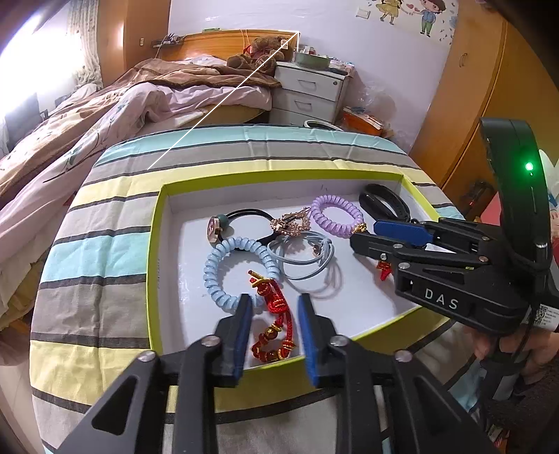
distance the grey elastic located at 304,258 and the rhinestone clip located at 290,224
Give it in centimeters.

Approximately 3.4 centimetres.

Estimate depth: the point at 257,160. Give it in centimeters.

Approximately 25.9 centimetres.

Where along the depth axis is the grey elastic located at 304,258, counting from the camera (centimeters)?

Approximately 17.1 centimetres.

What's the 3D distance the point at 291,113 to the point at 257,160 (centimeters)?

Approximately 110.6 centimetres.

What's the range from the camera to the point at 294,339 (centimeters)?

Approximately 13.1 centimetres.

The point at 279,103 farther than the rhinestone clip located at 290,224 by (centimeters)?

Approximately 90.6 centimetres.

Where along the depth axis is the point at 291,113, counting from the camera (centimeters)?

Approximately 112.1 centimetres.

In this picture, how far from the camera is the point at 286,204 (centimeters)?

Approximately 20.7 centimetres.

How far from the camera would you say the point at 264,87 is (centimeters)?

Approximately 95.6 centimetres.

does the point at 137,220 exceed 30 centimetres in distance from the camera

No.

